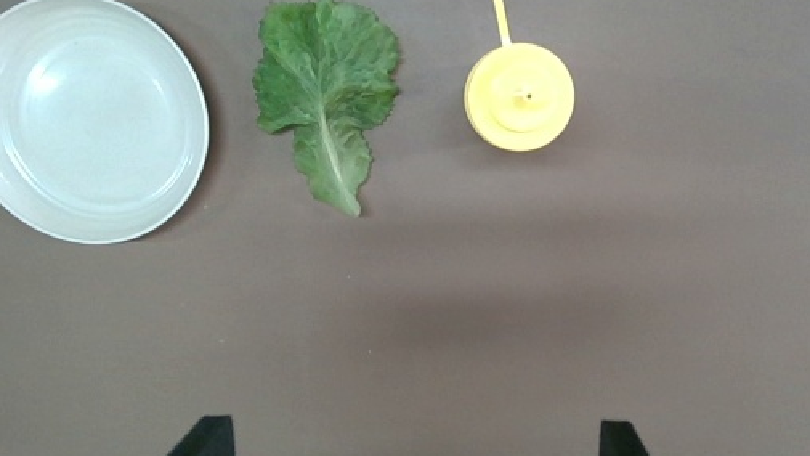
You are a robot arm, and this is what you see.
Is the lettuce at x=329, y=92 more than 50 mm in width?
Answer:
yes
